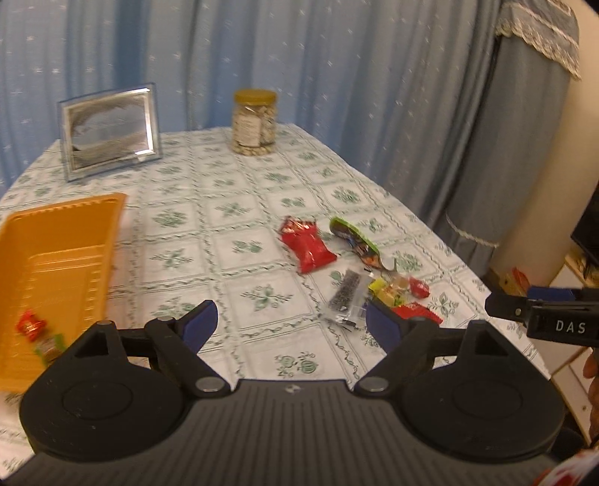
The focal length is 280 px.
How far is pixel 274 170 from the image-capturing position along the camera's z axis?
54.7 cm

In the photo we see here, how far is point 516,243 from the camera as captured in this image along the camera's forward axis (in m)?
1.187

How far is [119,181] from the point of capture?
1.517 feet

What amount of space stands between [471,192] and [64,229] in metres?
1.431

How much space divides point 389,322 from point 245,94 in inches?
22.26

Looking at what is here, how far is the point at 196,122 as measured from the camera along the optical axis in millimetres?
748

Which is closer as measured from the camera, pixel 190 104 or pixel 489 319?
pixel 489 319

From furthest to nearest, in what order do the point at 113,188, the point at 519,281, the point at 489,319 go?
the point at 519,281 > the point at 113,188 > the point at 489,319

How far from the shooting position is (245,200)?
17.64 inches

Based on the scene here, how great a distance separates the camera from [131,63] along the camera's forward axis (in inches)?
23.69

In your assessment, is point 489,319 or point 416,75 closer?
point 489,319

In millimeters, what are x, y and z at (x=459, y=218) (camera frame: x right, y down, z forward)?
(826, -90, 1202)

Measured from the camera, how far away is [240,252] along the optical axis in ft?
1.166

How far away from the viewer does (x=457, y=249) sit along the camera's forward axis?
1231 millimetres

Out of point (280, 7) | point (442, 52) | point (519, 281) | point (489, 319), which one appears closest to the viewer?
point (489, 319)

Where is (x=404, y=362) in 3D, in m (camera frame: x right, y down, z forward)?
(0.032, 0.036, 0.069)

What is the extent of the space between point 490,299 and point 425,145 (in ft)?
3.942

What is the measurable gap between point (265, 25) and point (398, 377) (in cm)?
87.8

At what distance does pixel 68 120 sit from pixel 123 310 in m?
0.428

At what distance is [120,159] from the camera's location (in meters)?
0.480

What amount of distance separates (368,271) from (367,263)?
0.069 feet

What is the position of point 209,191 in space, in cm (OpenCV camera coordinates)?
(-14.1, -7.7, 45.9)

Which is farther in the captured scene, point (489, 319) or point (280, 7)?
point (280, 7)
